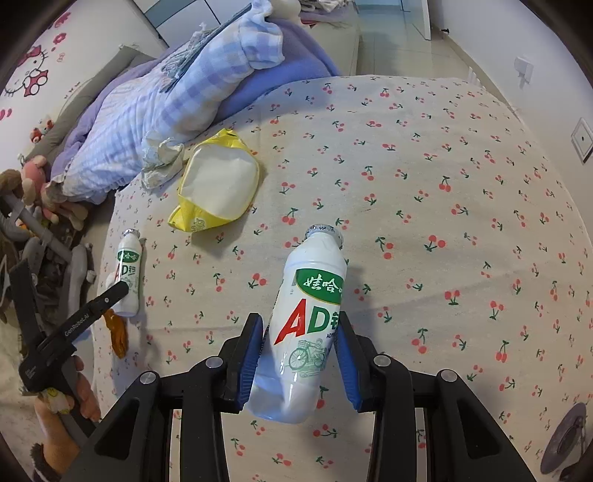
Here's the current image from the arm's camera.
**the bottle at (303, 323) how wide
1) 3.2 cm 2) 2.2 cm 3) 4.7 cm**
1) 3.2 cm

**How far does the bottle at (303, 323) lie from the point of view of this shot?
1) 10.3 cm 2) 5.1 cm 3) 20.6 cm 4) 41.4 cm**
1) 10.3 cm

